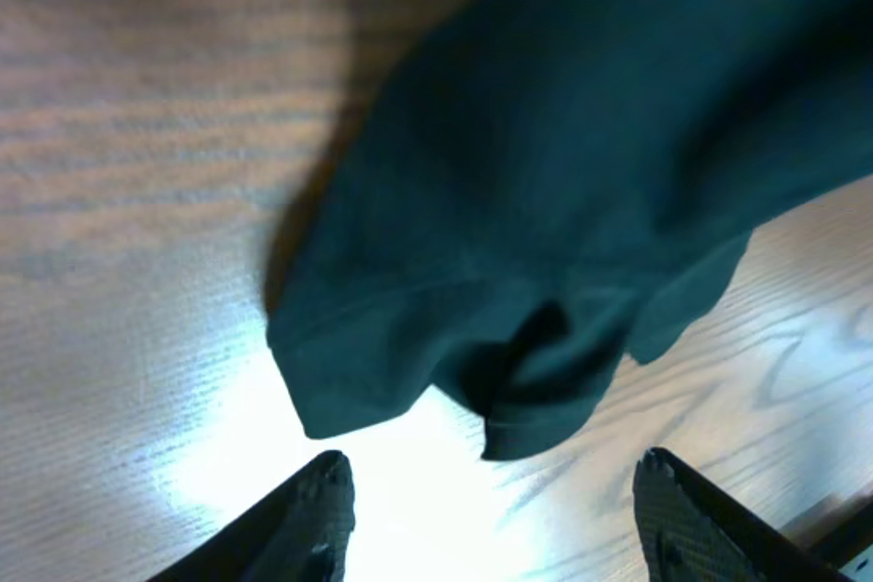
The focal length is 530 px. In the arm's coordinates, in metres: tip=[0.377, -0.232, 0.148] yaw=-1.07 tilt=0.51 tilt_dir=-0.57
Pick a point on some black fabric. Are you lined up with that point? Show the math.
Black fabric: pixel (601, 127)
Where the gripper would land: (341, 302)
Gap right in the picture: about 0.113 m
Gap up in the picture: about 0.073 m
Picture right, in the arm's axes = (cos(yaw), sin(yaw)) = (cos(-1.07), sin(-1.07)) = (0.480, -0.877)
Picture up, in the arm's axes = (-sin(yaw), cos(yaw)) = (0.877, 0.480)
Move = gap right * picture right + gap up * picture up = 0.113 * (0.480, -0.877) + 0.073 * (0.877, 0.480) = (0.118, -0.064) m
Goal = tip + move = (0.377, -0.232) + (0.118, -0.064) = (0.495, -0.296) m
Length of the move = sqrt(0.118^2 + (-0.064)^2) = 0.134 m
Lined up (within 0.02 m)? 0.134 >= 0.02, so no
